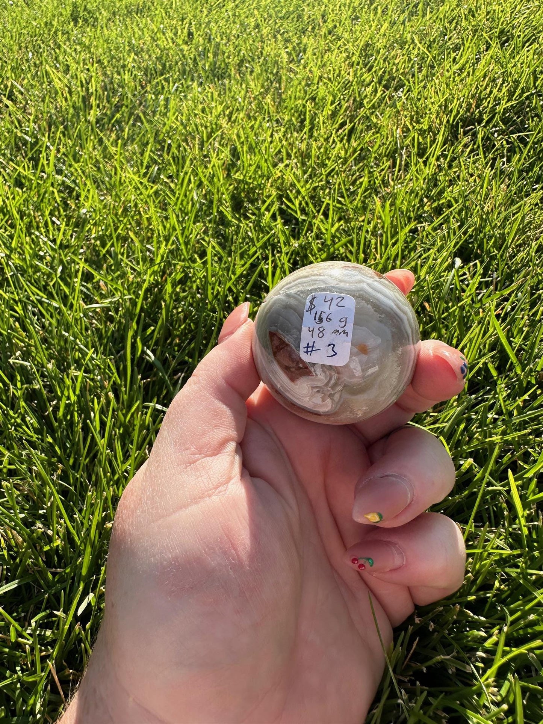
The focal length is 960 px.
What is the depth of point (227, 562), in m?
0.277
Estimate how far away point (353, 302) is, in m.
0.277
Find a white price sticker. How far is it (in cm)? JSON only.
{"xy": [327, 328], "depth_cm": 27.4}
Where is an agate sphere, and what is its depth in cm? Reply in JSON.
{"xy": [335, 342], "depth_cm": 27.3}
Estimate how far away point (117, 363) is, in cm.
35.5
